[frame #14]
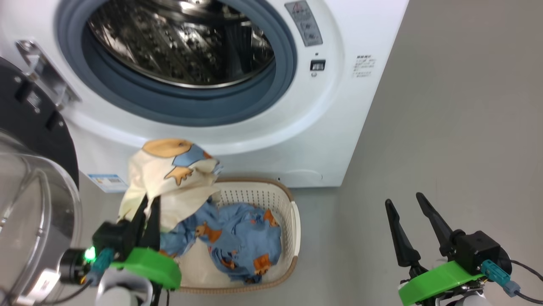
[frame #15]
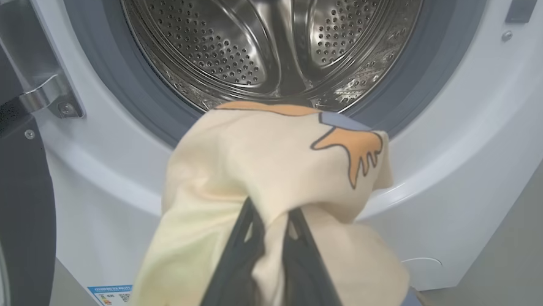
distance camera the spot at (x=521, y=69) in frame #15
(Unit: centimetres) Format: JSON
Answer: {"value_cm": 27.4}
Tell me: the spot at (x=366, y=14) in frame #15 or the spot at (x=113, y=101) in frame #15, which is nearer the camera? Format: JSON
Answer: {"value": "spot at (x=113, y=101) in frame #15"}
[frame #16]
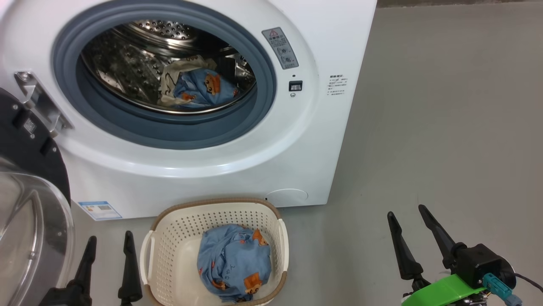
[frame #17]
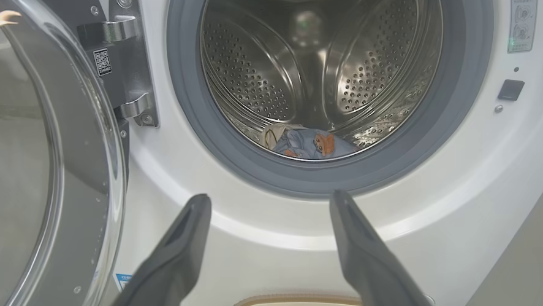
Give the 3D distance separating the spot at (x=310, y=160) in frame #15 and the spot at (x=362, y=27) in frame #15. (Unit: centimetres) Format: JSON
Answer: {"value_cm": 54.9}
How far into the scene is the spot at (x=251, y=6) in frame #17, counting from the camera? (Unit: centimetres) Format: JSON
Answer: {"value_cm": 57.6}
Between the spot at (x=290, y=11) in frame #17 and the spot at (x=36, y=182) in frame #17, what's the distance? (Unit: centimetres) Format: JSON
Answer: {"value_cm": 50.6}
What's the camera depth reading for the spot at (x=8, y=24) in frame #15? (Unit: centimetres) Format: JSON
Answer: {"value_cm": 20.7}
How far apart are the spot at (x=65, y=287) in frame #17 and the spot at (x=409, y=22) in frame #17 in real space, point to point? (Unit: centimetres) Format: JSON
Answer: {"value_cm": 65.3}
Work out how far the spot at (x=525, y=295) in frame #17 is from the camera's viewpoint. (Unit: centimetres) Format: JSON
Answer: {"value_cm": 61.7}
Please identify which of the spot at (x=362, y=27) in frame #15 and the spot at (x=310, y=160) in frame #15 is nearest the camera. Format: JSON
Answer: {"value": "spot at (x=310, y=160) in frame #15"}
